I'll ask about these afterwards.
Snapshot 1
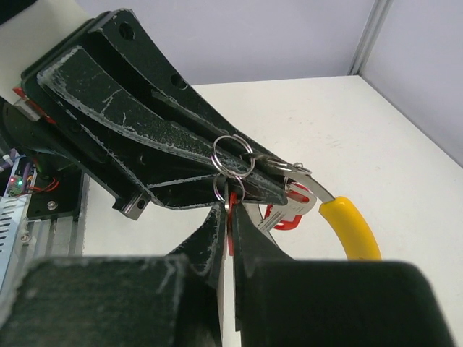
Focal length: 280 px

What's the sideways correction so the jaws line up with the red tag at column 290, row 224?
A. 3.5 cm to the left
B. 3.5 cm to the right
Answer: B.
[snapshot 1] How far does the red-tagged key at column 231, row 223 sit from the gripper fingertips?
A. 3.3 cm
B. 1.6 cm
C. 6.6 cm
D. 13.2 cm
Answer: A.
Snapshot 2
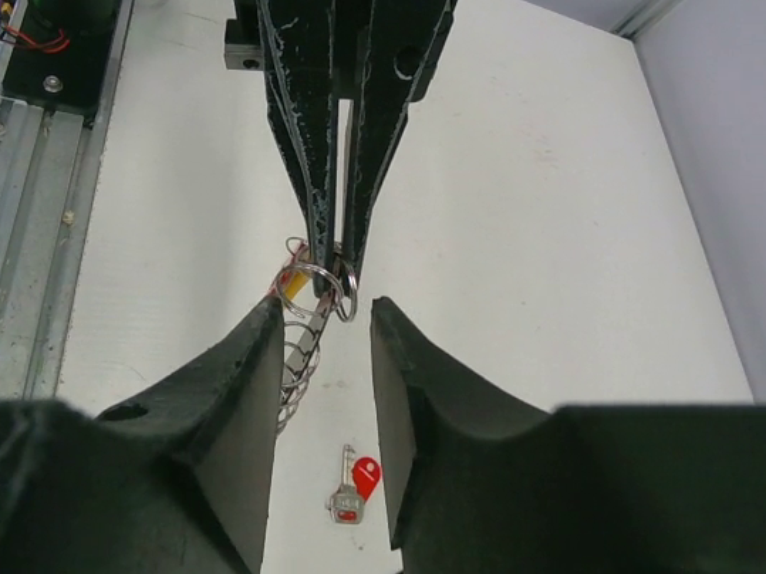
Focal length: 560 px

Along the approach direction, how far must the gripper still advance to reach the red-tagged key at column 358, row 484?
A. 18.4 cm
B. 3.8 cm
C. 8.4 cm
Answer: B.
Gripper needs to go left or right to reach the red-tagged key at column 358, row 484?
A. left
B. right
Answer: B.
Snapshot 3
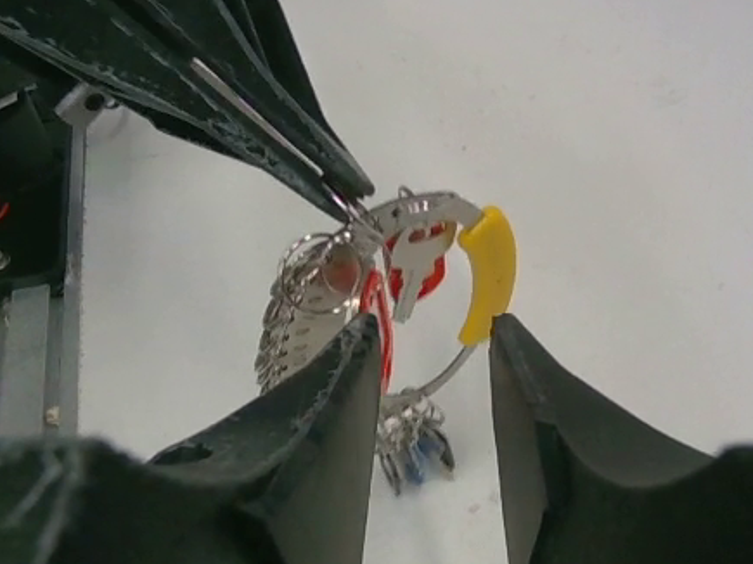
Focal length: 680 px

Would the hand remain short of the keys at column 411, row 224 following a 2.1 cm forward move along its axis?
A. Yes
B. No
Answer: A.
